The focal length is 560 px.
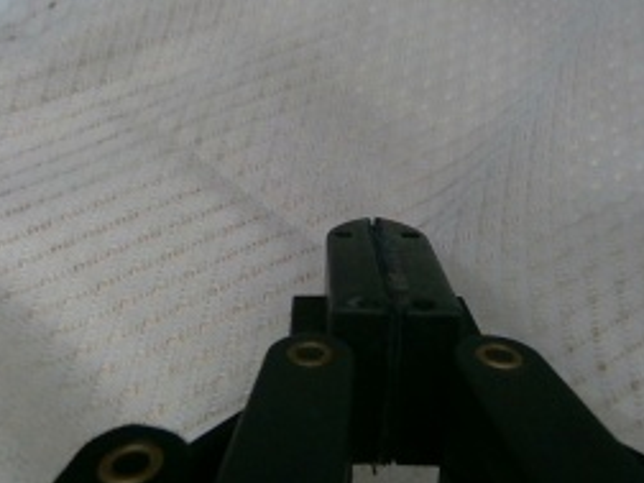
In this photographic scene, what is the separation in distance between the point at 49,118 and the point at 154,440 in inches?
4.18

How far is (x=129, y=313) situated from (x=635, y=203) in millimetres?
124

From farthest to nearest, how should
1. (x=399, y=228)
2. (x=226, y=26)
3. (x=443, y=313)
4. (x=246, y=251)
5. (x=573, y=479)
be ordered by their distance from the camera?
(x=226, y=26) > (x=246, y=251) > (x=399, y=228) > (x=443, y=313) > (x=573, y=479)

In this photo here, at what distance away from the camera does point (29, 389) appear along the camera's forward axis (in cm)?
10.9

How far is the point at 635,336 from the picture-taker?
0.12 m

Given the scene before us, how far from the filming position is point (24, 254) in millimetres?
122

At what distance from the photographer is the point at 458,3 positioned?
0.16 m

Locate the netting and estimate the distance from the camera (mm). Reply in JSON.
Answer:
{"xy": [95, 233], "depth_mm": 126}

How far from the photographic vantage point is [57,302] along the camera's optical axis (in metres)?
0.12

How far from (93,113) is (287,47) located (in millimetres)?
55

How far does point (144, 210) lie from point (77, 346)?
3.3cm

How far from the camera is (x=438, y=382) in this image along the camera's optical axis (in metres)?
0.08

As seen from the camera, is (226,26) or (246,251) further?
(226,26)

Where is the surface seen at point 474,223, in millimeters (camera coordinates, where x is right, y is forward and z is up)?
(36, 133, 4)

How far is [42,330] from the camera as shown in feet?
0.38

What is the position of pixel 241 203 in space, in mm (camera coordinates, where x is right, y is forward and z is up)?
(-19, 131, 9)

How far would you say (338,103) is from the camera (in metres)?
0.14

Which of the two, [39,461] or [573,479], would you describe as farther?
[39,461]
